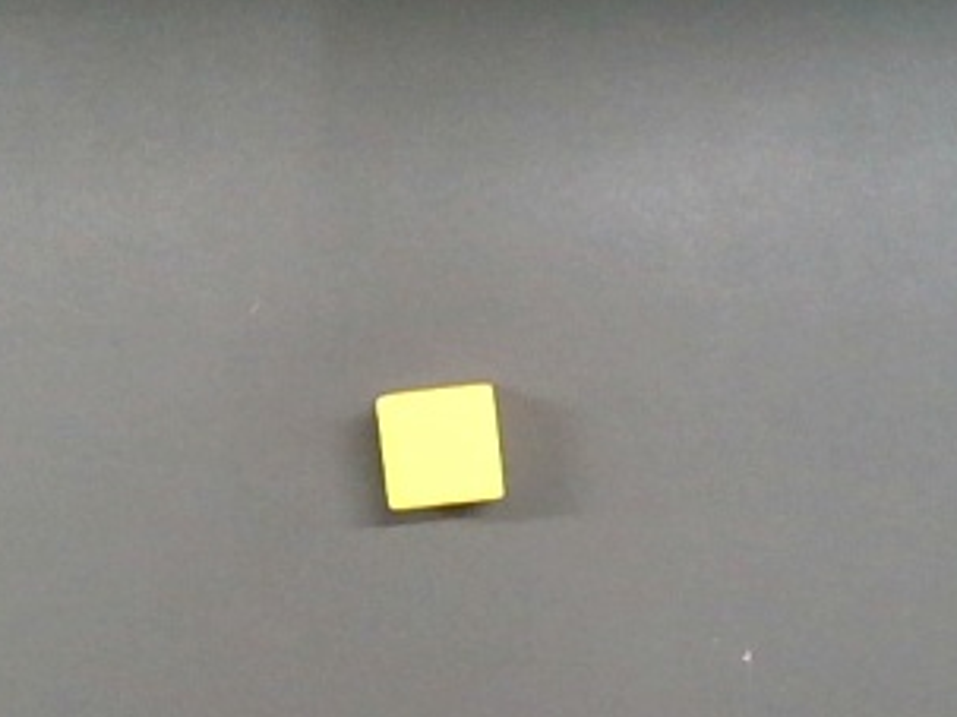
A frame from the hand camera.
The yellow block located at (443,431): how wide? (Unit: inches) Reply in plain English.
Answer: About 1.9 inches across.
